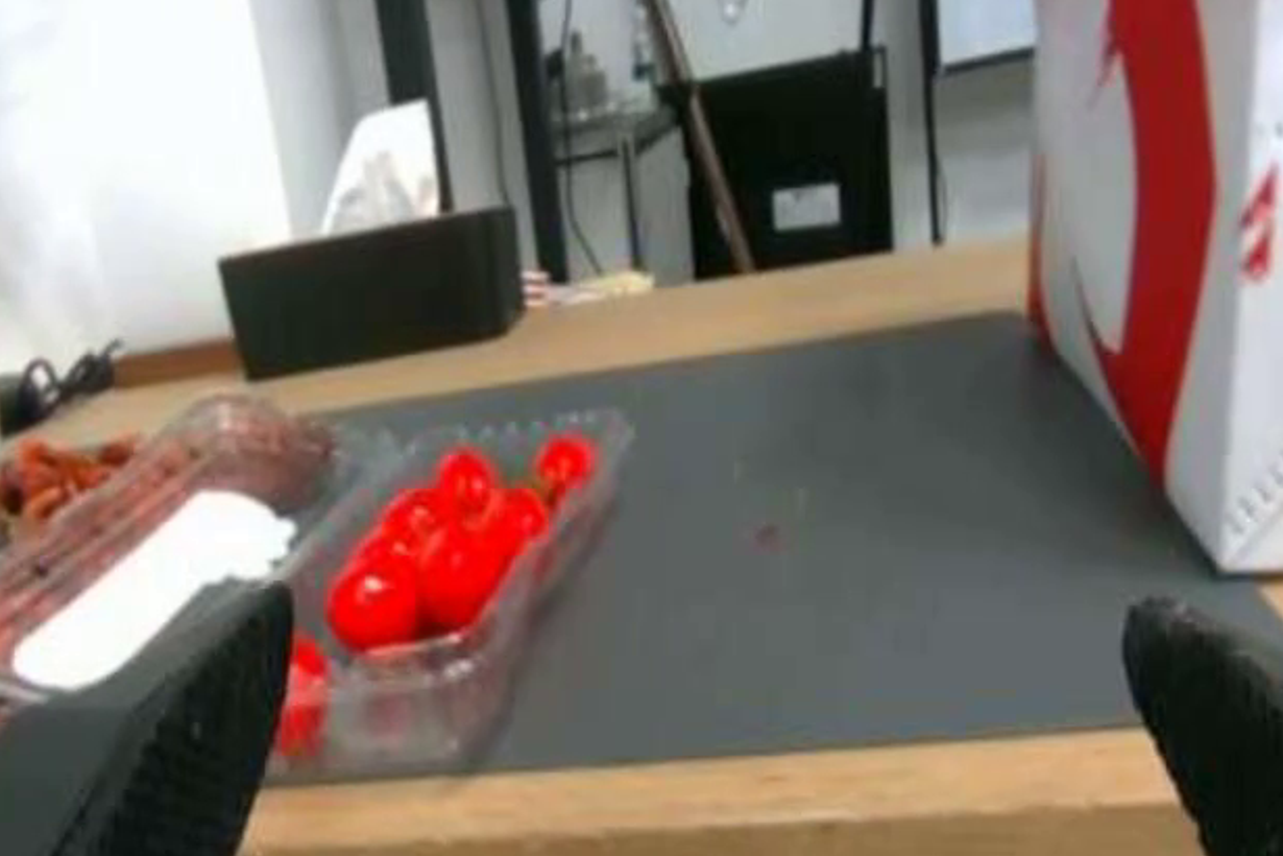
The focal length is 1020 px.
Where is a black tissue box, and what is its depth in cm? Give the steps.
Position in the image: (409, 287)
Opposite edges: (231, 319), (518, 267)
Apparent size = sqrt((518 - 231)**2 + (319 - 267)**2) = 292 px
Physical size ~ 23.8 cm
Depth = focal length * physical size / apparent size = 1020 * 23.8 / 292 = 83.1 cm
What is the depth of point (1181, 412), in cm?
31.3
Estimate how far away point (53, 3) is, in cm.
89.3
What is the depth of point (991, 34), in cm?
238.4
